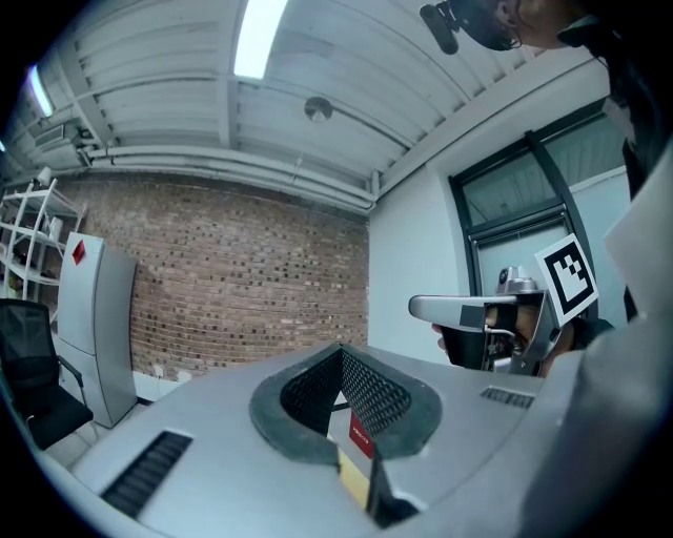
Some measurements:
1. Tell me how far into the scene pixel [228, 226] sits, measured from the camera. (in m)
1.37 m
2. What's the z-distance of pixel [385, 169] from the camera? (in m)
1.69 m
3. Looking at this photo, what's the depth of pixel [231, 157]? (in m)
1.09 m
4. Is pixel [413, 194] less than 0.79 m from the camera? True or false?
False
